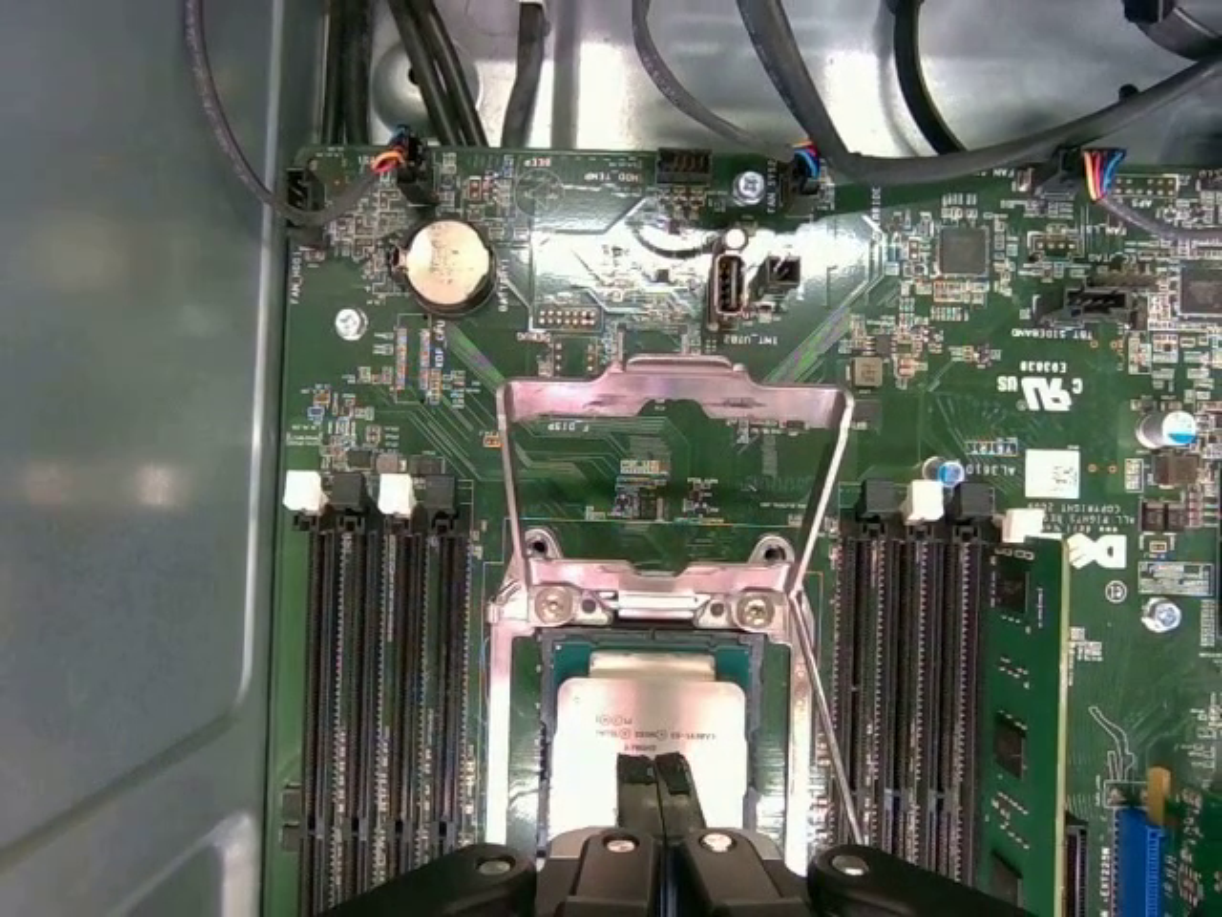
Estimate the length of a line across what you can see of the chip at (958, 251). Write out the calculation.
Real size ~ 1.2 cm
Endpoints: (938, 251), (988, 251)
Apparent size = 988 - 938 = 50 px
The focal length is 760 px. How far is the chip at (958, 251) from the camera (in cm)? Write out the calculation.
Distance from the camera = focal length * real size / apparent size = 760 * 1.2 / 50 = 18.2 cm
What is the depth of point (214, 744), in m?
0.159
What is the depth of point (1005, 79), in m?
0.194
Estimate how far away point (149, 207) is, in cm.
13.3
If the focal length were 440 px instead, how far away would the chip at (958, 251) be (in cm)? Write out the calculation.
Distance from the camera = focal length * real size / apparent size = 440 * 1.2 / 50 = 10.6 cm
